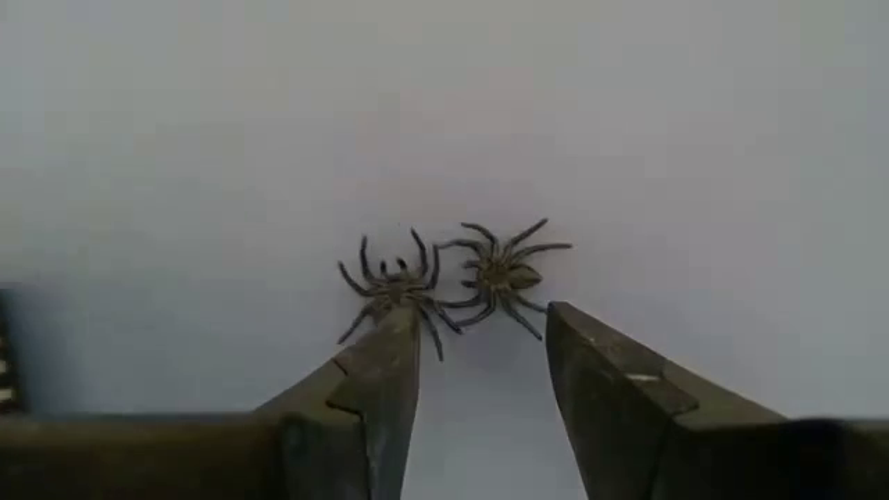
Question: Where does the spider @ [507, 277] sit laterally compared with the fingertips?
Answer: 0.6 centimeters right

